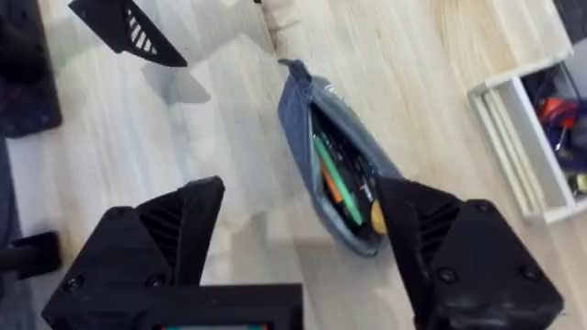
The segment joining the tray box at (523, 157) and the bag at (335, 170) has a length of 24.6 cm.
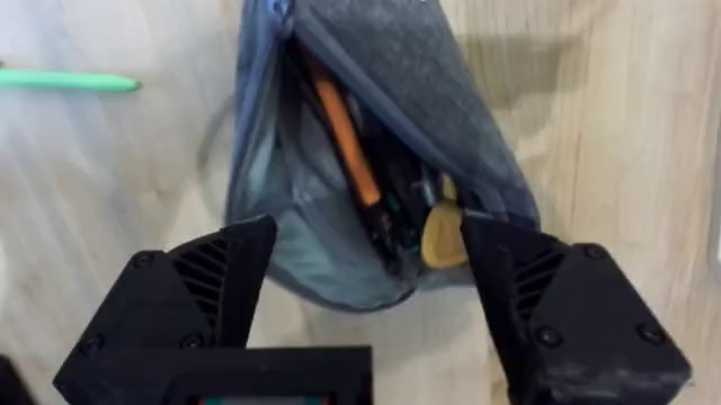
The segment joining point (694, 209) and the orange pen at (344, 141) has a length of 23.8 cm.
